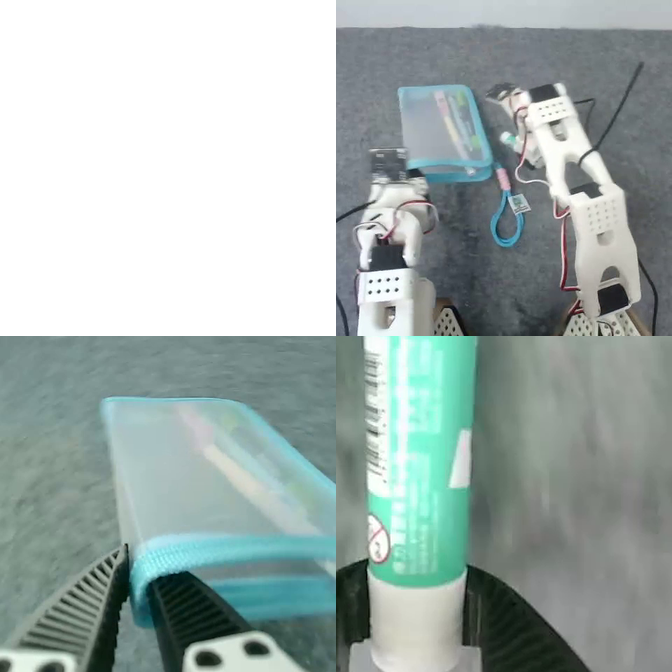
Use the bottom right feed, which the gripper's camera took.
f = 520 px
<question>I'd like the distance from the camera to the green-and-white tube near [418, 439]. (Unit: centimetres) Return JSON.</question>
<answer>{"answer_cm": 9}</answer>
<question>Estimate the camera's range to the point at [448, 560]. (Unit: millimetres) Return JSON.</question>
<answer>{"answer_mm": 107}</answer>
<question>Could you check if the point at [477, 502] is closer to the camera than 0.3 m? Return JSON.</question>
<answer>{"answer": true}</answer>
